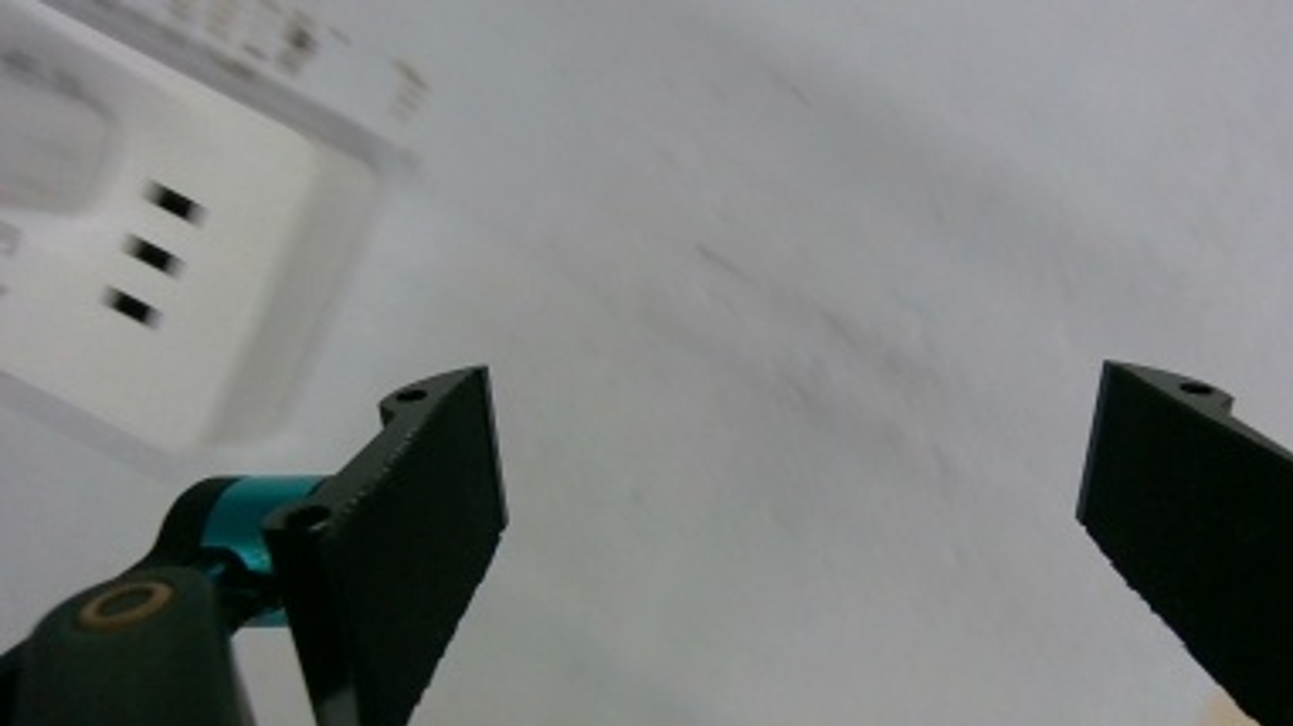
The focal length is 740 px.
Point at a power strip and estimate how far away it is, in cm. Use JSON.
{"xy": [167, 279], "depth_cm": 17.4}
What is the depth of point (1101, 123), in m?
0.192
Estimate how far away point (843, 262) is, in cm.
19.8
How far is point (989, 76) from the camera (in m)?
0.192
